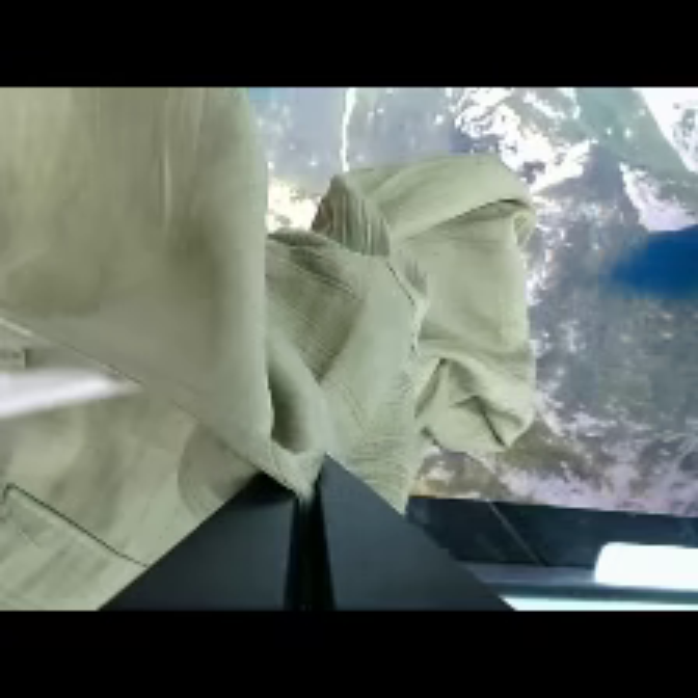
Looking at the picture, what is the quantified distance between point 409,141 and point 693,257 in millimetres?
182

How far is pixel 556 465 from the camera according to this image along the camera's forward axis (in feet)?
1.440

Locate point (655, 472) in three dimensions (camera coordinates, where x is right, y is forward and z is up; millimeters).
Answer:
(224, 454, -54)

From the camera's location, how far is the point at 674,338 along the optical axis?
1.390 ft

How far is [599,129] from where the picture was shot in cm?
37.8

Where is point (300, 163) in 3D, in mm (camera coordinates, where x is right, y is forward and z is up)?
(-1, 356, 112)

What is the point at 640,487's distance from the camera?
45.6cm

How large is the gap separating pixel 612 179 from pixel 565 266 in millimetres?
51

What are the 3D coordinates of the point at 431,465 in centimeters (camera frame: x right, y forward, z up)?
(7.7, 42.2, -4.6)

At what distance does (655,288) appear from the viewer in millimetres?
411

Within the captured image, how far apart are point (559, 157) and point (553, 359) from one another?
0.368 feet

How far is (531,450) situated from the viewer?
43.2 cm

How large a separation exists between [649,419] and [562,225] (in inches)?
5.45

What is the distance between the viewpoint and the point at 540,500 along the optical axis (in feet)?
1.458

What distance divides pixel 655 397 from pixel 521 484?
3.80 inches

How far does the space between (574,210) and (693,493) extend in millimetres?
210

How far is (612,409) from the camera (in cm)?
43.3

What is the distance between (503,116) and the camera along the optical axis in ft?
1.205
